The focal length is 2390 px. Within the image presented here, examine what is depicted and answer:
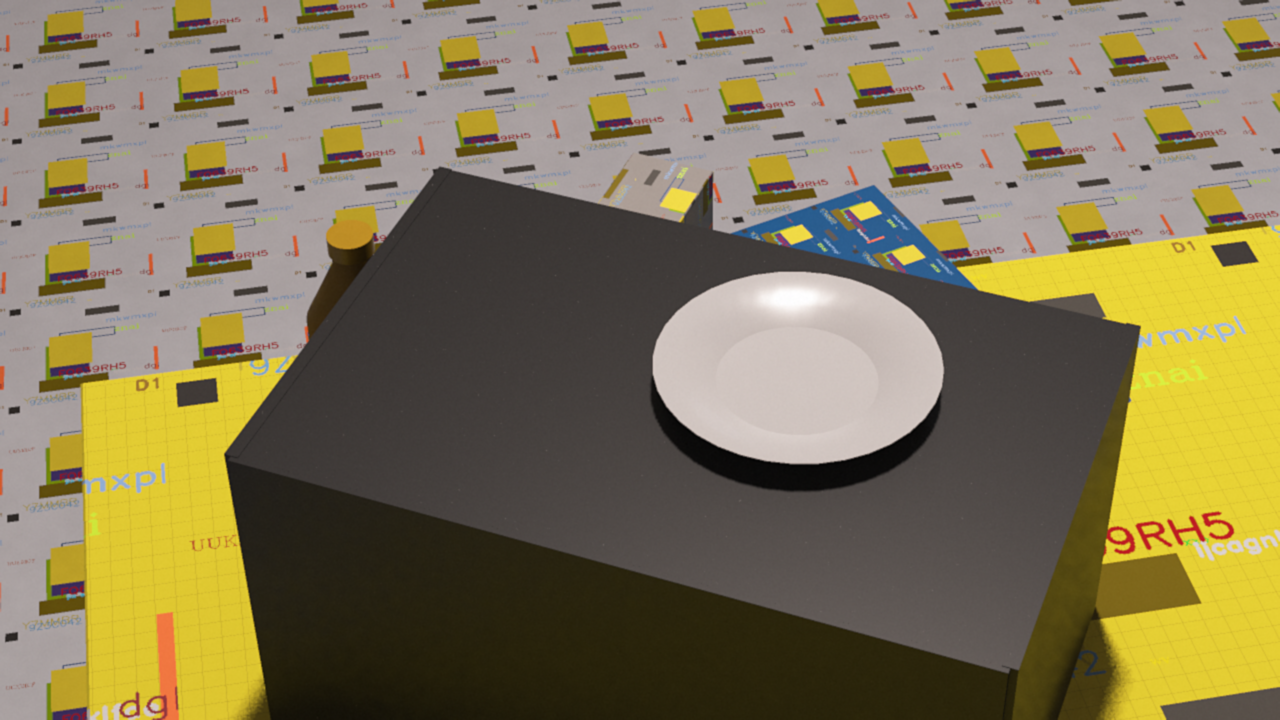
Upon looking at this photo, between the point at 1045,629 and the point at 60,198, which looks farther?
the point at 60,198

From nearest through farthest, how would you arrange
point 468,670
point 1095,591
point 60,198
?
point 468,670 < point 1095,591 < point 60,198

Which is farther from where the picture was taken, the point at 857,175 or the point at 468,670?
the point at 857,175

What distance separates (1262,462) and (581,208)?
52.8 centimetres

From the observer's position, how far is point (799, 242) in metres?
1.716

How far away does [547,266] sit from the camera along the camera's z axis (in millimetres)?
1466

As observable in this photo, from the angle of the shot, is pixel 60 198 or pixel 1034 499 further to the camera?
pixel 60 198

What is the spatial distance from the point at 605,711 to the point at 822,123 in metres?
1.934

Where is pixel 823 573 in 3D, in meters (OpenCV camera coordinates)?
(0.097, 0.113, 1.268)

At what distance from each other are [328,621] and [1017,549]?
406mm

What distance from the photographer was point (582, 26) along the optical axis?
338.7 cm

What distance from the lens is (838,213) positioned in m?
1.741

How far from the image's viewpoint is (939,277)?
168.4cm

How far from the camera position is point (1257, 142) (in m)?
3.157

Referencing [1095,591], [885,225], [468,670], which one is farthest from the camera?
[885,225]

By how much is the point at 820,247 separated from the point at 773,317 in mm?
305

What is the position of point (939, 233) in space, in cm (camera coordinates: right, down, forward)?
(37.8, -16.0, 302.1)

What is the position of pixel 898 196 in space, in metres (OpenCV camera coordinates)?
(0.332, -0.210, 3.080)

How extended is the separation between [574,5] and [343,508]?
7.157ft

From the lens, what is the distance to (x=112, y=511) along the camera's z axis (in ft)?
5.427

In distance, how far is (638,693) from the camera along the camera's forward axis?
52.59 inches

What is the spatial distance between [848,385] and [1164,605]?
33.5 centimetres

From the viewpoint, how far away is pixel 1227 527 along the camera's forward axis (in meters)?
1.628
